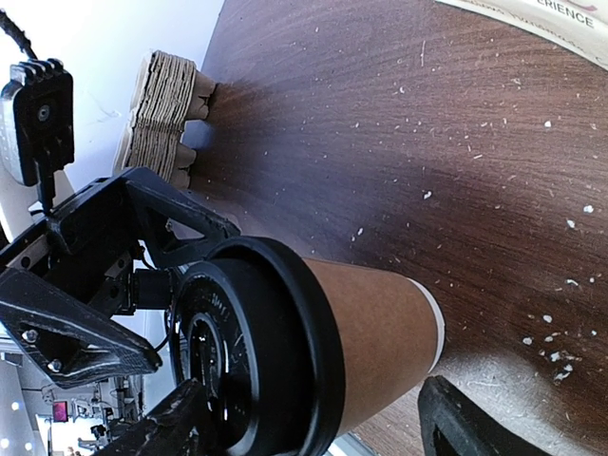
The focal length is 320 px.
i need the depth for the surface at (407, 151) 17.4 cm.
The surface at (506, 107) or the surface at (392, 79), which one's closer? The surface at (506, 107).
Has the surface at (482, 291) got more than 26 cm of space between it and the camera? No.
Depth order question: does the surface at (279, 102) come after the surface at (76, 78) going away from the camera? No.
